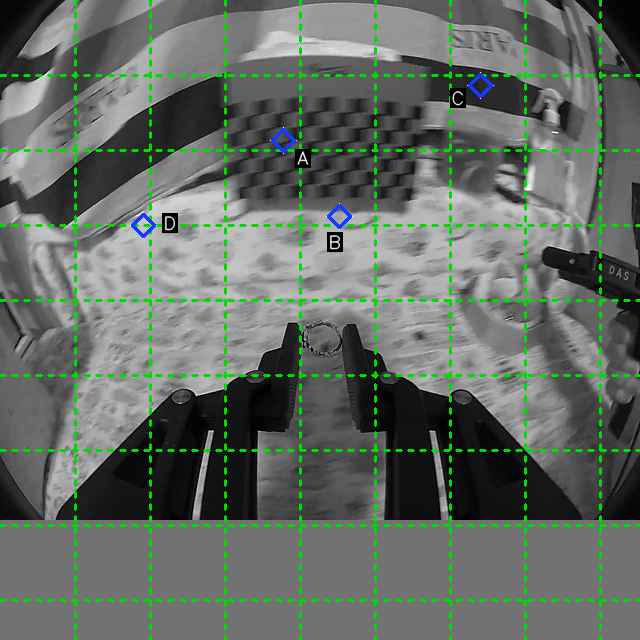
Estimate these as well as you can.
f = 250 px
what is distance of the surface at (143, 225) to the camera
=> It's roughly 243 millimetres from the lens.
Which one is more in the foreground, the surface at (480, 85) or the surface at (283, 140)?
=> The closer one is the surface at (283, 140).
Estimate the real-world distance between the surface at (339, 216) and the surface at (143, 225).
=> The distance is about 238 millimetres.
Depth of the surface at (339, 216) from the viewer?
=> About 250 millimetres from the camera.
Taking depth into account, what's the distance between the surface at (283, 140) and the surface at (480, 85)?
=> Just about 309 millimetres.
